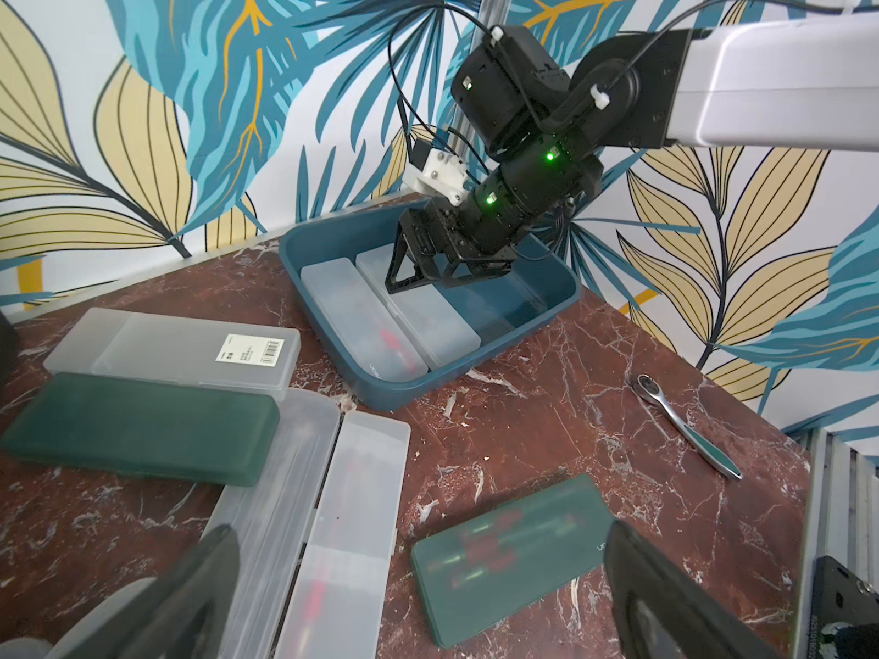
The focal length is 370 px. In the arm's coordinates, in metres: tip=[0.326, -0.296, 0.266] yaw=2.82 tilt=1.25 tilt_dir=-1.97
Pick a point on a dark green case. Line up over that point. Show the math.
Dark green case: at (126, 426)
Going straight down, the gripper lands at: (343, 647)
Error right in the picture ~ -0.197 m
Error up in the picture ~ 0.127 m
Picture right, in the arm's axes = (cos(yaw), sin(yaw)) = (cos(2.82), sin(2.82)) = (-0.949, 0.316)
Picture up, in the arm's axes = (-sin(yaw), cos(yaw)) = (-0.316, -0.949)
Move = error right * picture right + error up * picture up = -0.197 * (-0.949, 0.316) + 0.127 * (-0.316, -0.949) = (0.147, -0.183) m
Goal = tip + move = (0.326, -0.296) + (0.147, -0.183) = (0.473, -0.479) m
Length of the move = sqrt(0.147**2 + (-0.183)**2) = 0.235 m
Lined up before the move (within 0.02 m)? 0.235 >= 0.02, so no
